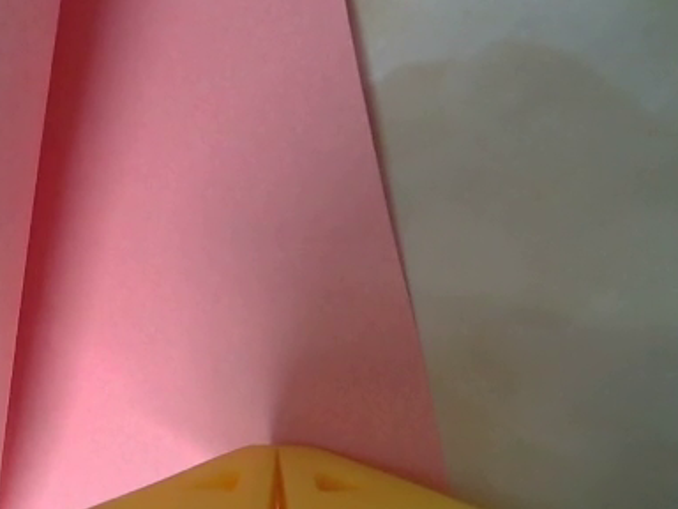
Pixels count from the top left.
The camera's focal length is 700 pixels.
> Could you work out the distance between the point at [48, 4] and the point at [422, 350]? Report lengths in m. Roughly is fine.
0.05 m.
> Is the point at [666, 471] nearer to the camera than the point at [101, 322], or the other way round?
The point at [666, 471].
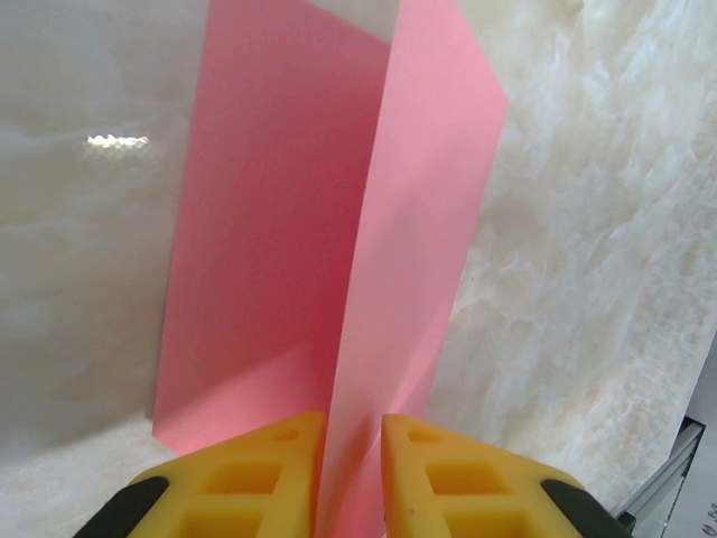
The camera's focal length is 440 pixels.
> Could you work out the distance between the point at [134, 259] and the point at [318, 206]? Report lengths in m. Roughly is fine.
0.04 m.
> Is the point at [191, 269] nearer to the camera than the point at [601, 408], or the other way round?
The point at [191, 269].
